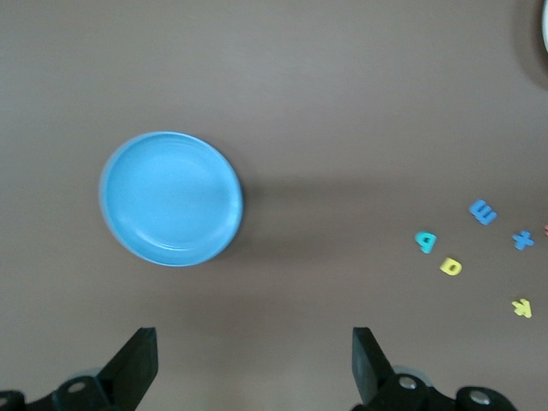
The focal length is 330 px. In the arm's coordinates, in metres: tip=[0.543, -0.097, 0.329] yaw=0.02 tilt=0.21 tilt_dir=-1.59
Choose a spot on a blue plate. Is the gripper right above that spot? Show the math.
Blue plate: at (169, 192)
Spot straight below the gripper: (270, 184)
Offset right in the picture ≈ -0.147 m
Offset up in the picture ≈ -0.006 m
Picture right, in the arm's axes = (cos(yaw), sin(yaw)) = (cos(0.02), sin(0.02)) = (1.000, 0.020)
Picture up, in the arm's axes = (-sin(yaw), cos(yaw)) = (-0.020, 1.000)
Move = offset right · picture right + offset up · picture up = -0.147 · (1.000, 0.020) + (-0.006) · (-0.020, 1.000) = (-0.147, -0.009) m
Target = tip + move = (0.543, -0.097) + (-0.147, -0.009) = (0.396, -0.106) m
Distance to move = √((-0.147)² + (-0.009)²) = 0.147 m
Lined up (within 0.02 m)? 0.147 ≥ 0.02, so no
